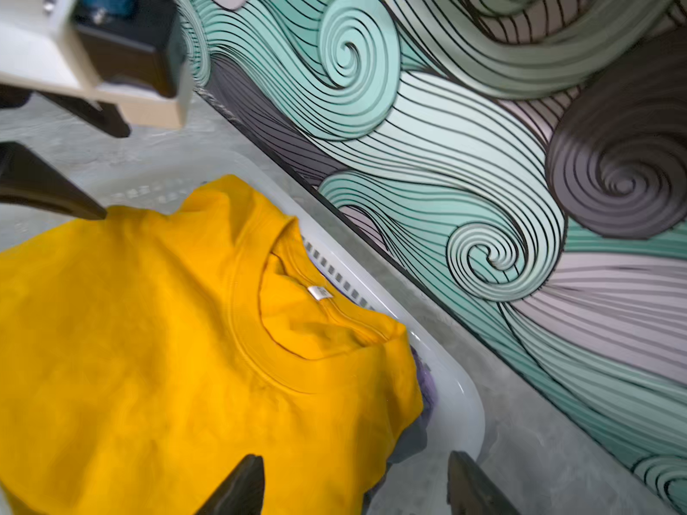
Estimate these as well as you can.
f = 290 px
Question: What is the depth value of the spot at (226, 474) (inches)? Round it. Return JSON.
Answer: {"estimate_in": 7}

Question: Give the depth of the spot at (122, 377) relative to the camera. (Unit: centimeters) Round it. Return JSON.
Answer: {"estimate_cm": 19}

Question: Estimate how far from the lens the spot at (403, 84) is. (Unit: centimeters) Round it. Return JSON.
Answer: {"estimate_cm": 34}

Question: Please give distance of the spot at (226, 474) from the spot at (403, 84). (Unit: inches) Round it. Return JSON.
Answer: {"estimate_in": 15}

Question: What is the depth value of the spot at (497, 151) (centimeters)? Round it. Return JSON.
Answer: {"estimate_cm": 31}

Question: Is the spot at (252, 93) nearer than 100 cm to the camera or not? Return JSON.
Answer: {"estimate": true}

